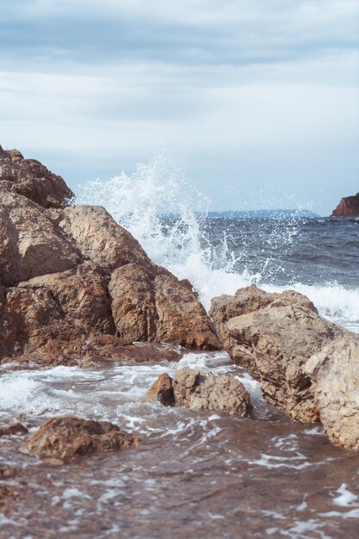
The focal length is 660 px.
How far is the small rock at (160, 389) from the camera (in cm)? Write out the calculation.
Edges: (165, 372), (165, 406)
Real span ≈ 27.0 cm
Span in the image = 406 − 372 = 34 px
Distance = focal length × real span / span in the image = 660 × 27.0 / 34 = 524.1 cm
